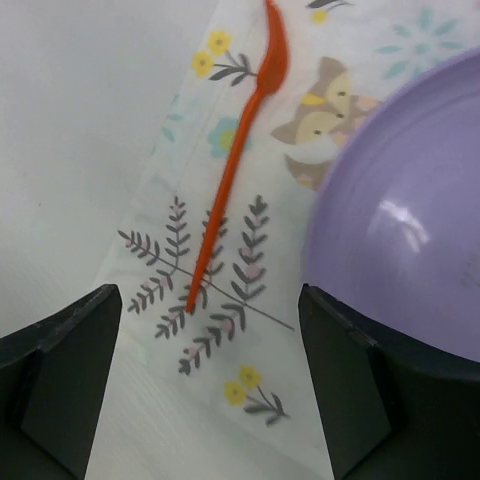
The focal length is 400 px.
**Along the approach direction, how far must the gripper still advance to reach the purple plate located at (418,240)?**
4.4 centimeters.

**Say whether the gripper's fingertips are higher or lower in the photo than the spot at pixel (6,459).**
Higher.

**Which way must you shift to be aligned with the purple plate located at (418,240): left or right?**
Right.

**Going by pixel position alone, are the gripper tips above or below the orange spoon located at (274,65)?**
Below.

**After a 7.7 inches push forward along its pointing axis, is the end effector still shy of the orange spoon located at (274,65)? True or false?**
False.

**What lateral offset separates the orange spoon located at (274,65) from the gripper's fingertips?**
3.5 centimeters to the right.

